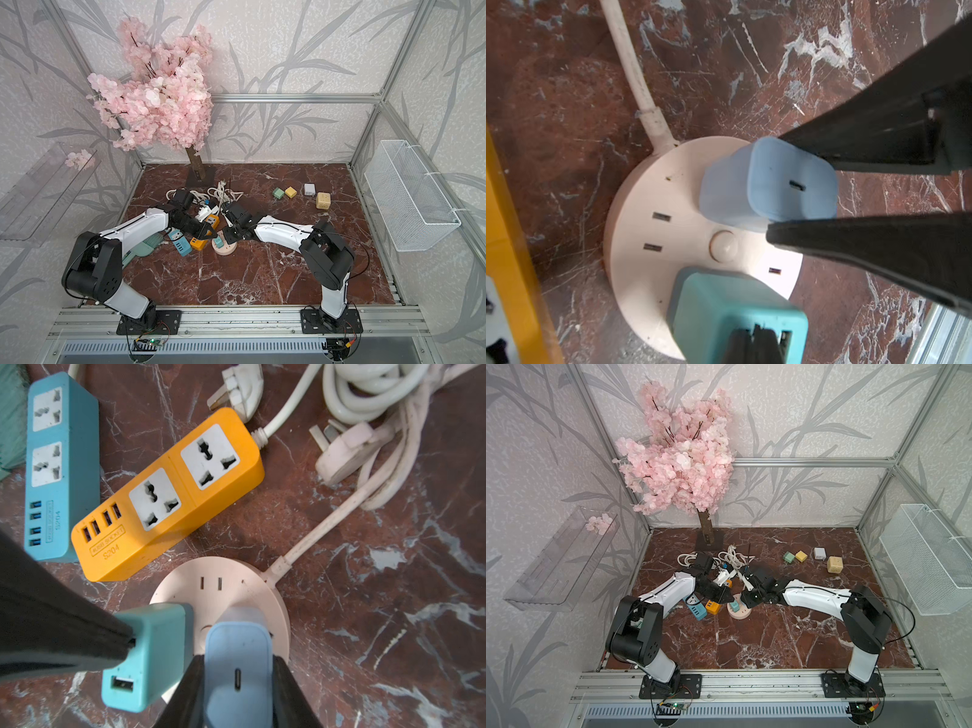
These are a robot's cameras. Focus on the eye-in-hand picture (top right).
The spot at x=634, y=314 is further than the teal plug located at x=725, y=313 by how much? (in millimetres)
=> Approximately 32 mm.
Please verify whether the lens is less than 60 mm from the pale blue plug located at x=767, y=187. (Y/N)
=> N.
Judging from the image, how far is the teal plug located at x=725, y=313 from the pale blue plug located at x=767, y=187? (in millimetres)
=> Approximately 40 mm.
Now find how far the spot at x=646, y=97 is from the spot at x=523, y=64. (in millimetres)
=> Approximately 52 mm.
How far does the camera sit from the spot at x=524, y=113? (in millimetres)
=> Approximately 135 mm.
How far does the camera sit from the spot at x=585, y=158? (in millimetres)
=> Approximately 146 mm.
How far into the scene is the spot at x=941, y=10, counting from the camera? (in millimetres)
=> Approximately 300 mm.
